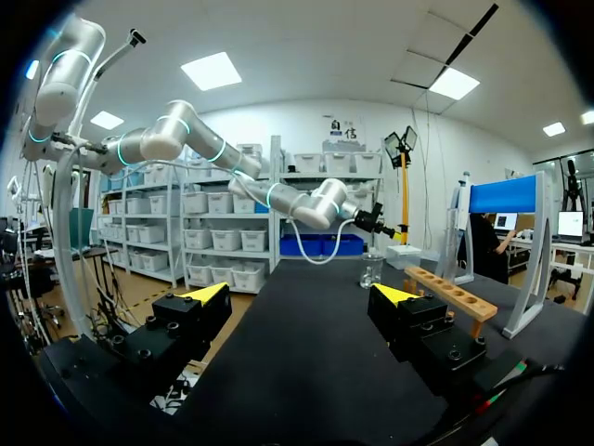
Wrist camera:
extra depth of the spot at (421, 216) over the rack at (455, 293): 218 cm
sensor-to-spot at (230, 140) distance: 258 cm
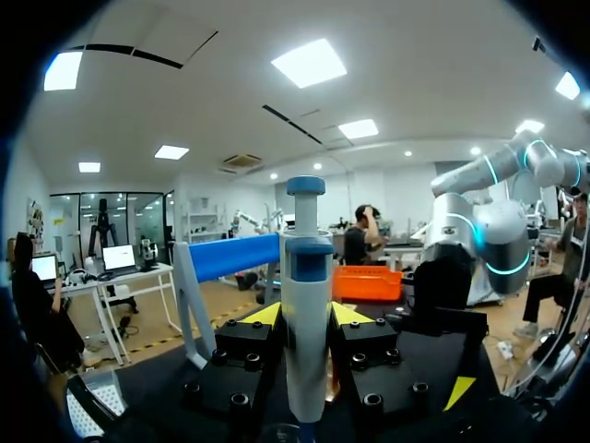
extra depth of the spot at (385, 113) over the spot at (264, 88): 61 cm
sensor-to-pipette at (305, 305) distance: 9 cm
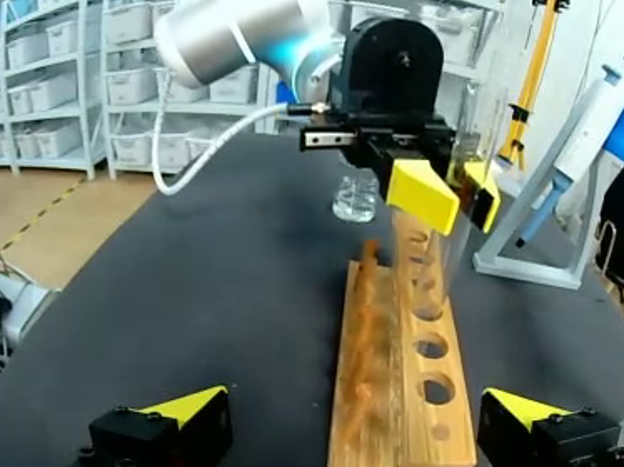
extra depth of the spot at (481, 12) over the spot at (426, 132): 111 cm
sensor-to-wooden rack at (399, 364) distance: 18 cm
